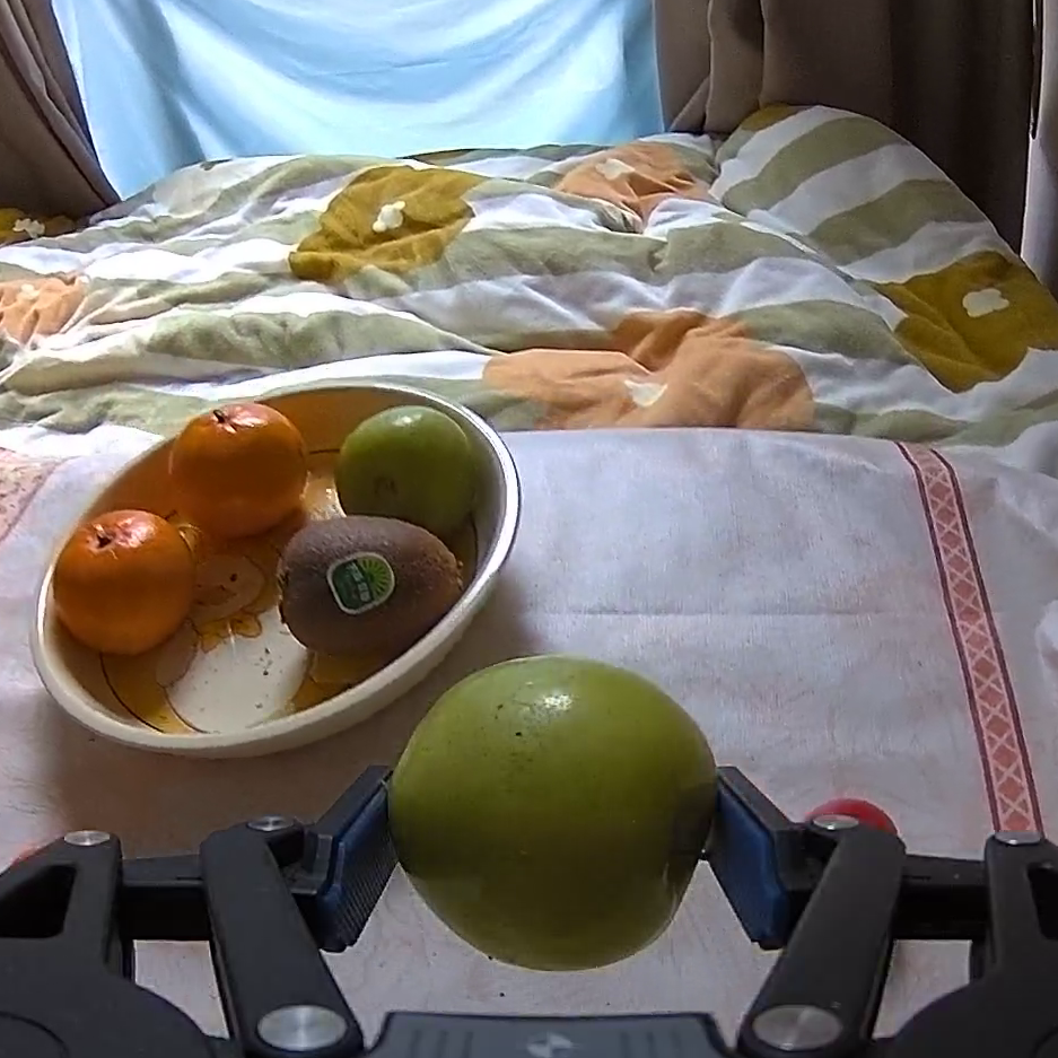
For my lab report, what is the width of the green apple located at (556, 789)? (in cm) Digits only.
5

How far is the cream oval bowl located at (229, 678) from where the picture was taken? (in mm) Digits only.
294

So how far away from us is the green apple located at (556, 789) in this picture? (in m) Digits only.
0.11

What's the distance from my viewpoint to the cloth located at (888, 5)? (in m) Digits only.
0.93

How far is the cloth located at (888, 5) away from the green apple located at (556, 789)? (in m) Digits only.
1.29

